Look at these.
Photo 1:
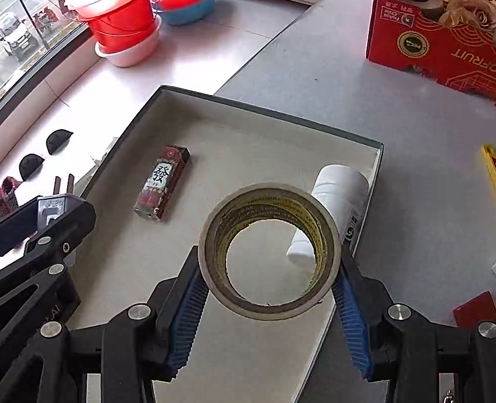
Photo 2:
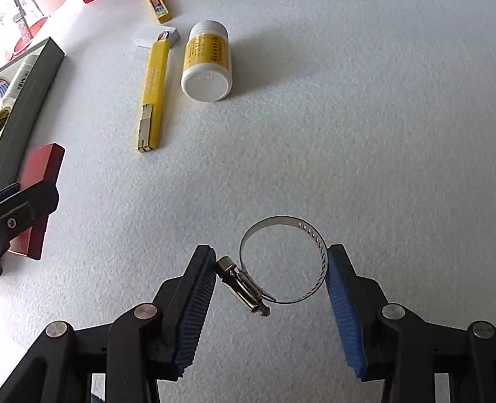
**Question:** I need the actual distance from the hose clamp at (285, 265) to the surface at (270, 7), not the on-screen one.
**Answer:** 22.8 cm

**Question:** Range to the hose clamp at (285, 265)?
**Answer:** 16.0 cm

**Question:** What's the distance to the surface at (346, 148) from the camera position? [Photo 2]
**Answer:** 17.5 cm

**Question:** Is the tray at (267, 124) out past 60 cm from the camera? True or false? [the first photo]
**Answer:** False

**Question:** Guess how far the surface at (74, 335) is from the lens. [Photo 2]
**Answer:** 7.4 cm

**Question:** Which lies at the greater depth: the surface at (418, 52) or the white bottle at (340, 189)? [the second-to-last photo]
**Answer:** The surface at (418, 52)

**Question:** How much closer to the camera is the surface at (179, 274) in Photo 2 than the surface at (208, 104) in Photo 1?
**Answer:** 8.8 cm

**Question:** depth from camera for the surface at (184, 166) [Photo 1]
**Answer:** 26.2 cm

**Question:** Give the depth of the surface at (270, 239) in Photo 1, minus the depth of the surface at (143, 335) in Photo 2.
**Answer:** 15.4 cm

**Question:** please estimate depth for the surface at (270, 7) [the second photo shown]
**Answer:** 24.4 cm

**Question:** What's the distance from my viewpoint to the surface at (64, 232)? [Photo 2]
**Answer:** 21.0 cm

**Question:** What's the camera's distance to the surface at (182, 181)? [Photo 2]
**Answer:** 19.7 cm

